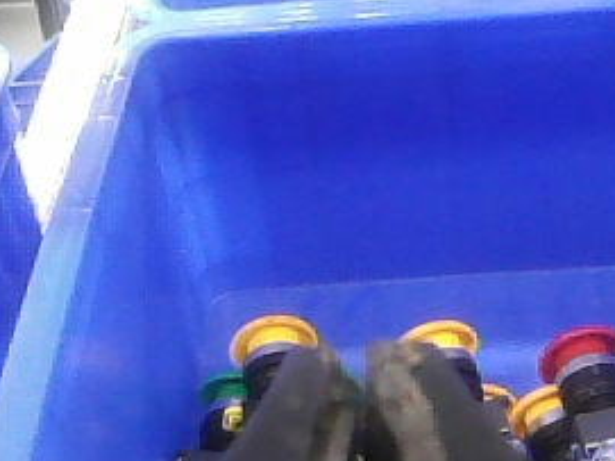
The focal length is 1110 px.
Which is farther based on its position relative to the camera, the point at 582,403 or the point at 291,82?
the point at 291,82

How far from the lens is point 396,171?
0.524 metres

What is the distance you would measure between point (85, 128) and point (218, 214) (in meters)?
0.118

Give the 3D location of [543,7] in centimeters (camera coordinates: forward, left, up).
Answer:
(46.3, -10.0, 9.4)

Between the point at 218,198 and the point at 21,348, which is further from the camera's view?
the point at 218,198

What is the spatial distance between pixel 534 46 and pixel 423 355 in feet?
1.222

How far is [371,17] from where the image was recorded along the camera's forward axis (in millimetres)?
472

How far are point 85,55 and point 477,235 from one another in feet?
1.052

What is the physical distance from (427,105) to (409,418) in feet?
1.299

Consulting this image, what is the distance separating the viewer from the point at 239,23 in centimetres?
47.9

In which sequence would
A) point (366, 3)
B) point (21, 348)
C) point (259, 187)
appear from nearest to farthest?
point (21, 348) → point (366, 3) → point (259, 187)

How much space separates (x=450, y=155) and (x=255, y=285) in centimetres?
12.7

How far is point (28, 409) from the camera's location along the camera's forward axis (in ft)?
1.101

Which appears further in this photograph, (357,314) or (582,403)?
(357,314)

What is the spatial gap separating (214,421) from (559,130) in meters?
0.201

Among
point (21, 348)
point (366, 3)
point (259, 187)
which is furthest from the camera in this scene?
point (259, 187)

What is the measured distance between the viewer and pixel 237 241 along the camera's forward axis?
21.94 inches

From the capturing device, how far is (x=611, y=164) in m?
0.516

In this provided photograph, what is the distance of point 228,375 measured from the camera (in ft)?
1.608

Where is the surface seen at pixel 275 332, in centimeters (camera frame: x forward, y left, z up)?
(47.8, 1.3, -4.3)

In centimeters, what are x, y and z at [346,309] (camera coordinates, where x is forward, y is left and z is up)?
(56.4, -2.0, -4.0)

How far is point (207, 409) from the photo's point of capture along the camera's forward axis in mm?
503

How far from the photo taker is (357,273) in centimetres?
57.2
